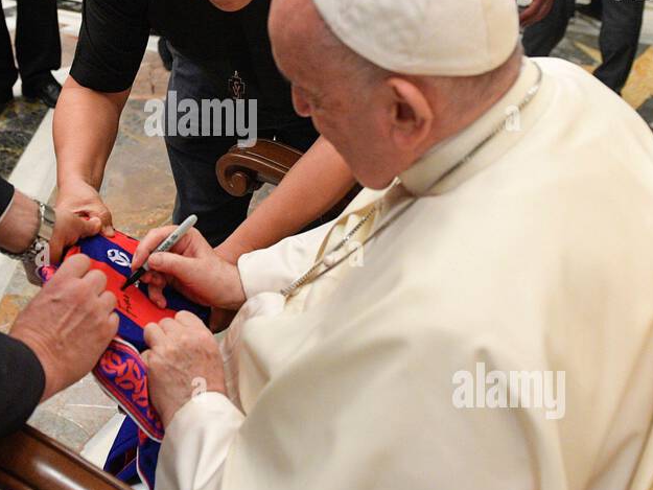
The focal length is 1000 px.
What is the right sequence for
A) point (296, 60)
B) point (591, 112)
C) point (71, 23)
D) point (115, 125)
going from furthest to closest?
1. point (71, 23)
2. point (115, 125)
3. point (591, 112)
4. point (296, 60)

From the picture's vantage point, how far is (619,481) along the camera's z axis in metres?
1.48

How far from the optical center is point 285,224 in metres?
2.19

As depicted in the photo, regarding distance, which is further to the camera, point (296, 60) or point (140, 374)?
point (140, 374)

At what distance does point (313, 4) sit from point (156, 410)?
745mm

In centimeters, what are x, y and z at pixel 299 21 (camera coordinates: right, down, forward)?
(-4, -31, 138)

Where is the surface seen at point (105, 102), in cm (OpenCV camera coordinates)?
(-56, -36, 246)

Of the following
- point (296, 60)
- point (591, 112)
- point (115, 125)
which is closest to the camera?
point (296, 60)

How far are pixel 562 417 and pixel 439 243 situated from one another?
281mm

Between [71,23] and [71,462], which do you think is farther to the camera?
[71,23]

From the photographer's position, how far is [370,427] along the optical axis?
1.38 m

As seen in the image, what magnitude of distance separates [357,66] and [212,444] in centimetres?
65

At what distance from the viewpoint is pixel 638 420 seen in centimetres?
149

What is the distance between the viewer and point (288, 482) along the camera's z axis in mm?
1466

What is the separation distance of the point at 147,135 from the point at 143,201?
673mm

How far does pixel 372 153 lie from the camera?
1.47 m

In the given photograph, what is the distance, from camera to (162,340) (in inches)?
67.4

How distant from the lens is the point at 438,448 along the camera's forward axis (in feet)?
4.41

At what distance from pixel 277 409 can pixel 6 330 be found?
2.05m

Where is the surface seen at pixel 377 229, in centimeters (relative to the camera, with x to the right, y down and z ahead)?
(8, -3, 167)

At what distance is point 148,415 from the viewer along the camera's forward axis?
5.55 ft

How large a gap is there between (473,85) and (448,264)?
26cm

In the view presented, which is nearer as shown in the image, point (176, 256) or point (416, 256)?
point (416, 256)
